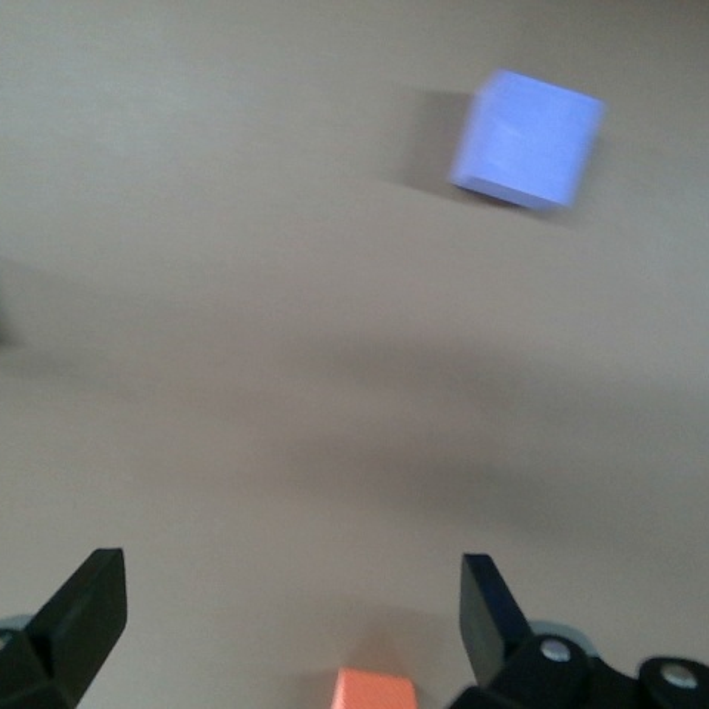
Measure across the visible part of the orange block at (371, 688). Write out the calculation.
Physical size ~ 6.5 cm
Endpoints: (336, 688), (414, 688)
Apparent size = 414 - 336 = 78 px
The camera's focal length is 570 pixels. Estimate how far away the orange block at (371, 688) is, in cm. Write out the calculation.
Depth = focal length * physical size / apparent size = 570 * 6.5 / 78 = 47.5 cm
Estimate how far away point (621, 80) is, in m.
0.371
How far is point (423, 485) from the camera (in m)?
0.430
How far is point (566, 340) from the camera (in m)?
0.406
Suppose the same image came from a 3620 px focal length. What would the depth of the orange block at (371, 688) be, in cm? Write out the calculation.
Depth = focal length * physical size / apparent size = 3620 * 6.5 / 78 = 301.7 cm
